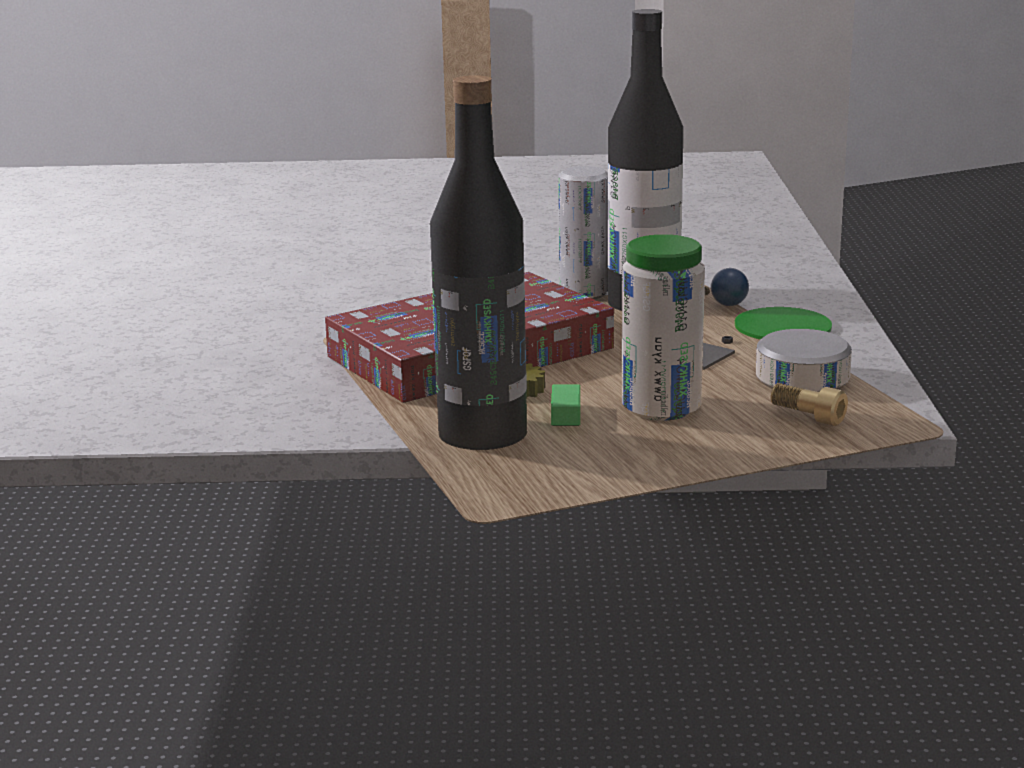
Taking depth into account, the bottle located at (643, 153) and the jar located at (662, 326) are 30 cm apart.
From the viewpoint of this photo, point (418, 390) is 141 cm away.
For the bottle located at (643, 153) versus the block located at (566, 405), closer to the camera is the block.
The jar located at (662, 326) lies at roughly 132 cm from the camera.
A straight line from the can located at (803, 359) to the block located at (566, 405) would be 22 cm long.
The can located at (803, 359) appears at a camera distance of 139 cm.
